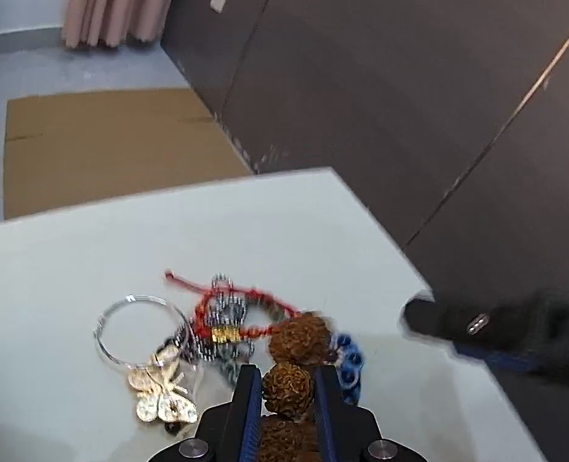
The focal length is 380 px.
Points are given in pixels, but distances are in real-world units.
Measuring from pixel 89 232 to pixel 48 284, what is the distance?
0.153ft

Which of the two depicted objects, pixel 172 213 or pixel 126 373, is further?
pixel 172 213

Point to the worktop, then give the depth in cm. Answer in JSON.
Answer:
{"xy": [37, 294], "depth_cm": 17.9}

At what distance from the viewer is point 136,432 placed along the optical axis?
0.15 metres

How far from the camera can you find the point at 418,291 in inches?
11.91

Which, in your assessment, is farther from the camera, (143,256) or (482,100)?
(482,100)

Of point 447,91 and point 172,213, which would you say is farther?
point 447,91

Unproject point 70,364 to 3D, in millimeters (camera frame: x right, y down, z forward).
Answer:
(-111, 65, 163)

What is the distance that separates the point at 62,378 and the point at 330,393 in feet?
0.46

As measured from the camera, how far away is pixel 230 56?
1.11 metres

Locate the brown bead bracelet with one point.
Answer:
(286,388)

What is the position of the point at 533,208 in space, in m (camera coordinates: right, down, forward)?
(0.399, -0.048, 0.516)

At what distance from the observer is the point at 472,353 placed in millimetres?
125

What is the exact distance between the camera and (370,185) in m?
0.78

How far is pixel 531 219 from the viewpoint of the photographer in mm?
522

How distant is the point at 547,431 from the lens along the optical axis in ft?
1.64

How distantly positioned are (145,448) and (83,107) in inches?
46.07

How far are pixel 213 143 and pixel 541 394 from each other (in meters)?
1.07

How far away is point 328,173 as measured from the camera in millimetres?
370
